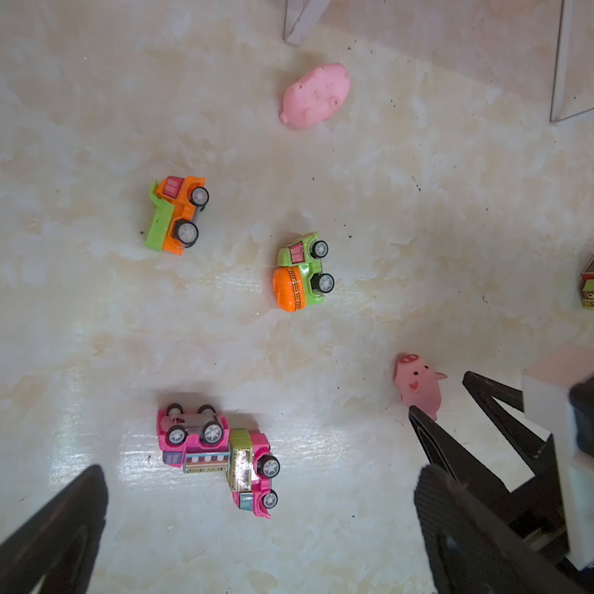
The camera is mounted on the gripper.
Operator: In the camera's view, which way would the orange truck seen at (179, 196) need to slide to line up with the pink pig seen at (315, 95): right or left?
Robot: right
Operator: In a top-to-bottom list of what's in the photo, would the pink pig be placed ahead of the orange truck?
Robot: yes
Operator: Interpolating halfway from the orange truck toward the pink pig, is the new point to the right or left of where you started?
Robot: right
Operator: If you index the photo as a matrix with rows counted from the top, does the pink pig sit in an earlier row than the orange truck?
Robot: yes
